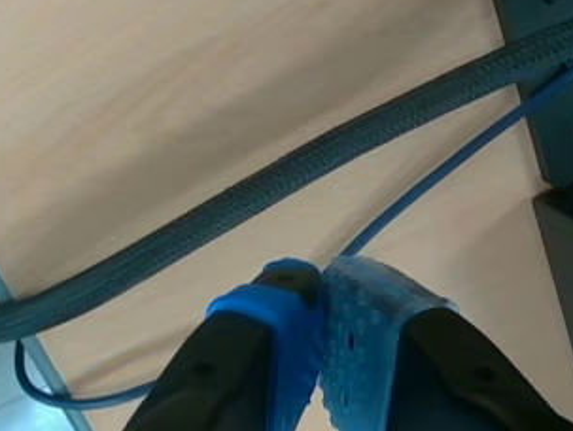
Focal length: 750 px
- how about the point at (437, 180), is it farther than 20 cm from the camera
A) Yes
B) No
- A
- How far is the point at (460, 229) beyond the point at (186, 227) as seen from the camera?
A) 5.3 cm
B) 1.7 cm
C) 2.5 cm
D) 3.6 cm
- A
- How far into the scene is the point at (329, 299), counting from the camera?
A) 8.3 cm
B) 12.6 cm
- B
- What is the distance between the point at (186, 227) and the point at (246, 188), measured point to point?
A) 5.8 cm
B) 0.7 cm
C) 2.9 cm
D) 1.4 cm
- C
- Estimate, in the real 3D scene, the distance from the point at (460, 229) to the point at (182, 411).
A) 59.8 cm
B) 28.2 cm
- B
